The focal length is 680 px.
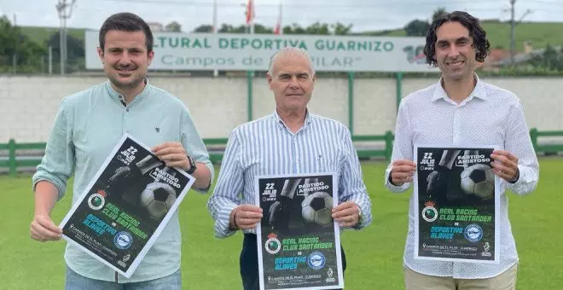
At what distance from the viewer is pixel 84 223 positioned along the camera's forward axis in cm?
294

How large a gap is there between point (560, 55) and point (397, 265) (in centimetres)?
2337

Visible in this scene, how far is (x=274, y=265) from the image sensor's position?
3031mm

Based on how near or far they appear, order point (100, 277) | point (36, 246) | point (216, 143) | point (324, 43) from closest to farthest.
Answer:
point (100, 277) < point (36, 246) < point (216, 143) < point (324, 43)

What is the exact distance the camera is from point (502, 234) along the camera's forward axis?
3203mm

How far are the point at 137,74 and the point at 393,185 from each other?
1321 mm

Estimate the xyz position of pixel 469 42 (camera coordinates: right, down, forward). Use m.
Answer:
(0.88, -0.48, 3.17)

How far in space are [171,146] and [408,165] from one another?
108 centimetres

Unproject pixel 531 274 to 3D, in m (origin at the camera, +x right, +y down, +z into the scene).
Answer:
(2.44, 1.27, 6.62)

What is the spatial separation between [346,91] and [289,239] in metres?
19.3

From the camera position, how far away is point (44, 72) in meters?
20.7

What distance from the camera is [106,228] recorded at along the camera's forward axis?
2.96 meters

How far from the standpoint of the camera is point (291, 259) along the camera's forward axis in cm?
304

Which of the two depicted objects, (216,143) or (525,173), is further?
(216,143)

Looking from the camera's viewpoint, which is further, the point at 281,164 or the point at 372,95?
the point at 372,95

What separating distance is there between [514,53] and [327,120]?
4515cm

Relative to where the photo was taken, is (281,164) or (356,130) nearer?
(281,164)

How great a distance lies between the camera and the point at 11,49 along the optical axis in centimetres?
3997

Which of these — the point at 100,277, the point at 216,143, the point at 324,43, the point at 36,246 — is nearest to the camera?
the point at 100,277

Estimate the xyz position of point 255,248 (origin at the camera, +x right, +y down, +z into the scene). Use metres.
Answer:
(-0.12, 0.49, 3.17)

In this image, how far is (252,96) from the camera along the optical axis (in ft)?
69.9

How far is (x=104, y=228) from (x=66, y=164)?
345 mm

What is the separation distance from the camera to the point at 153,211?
2.97 meters
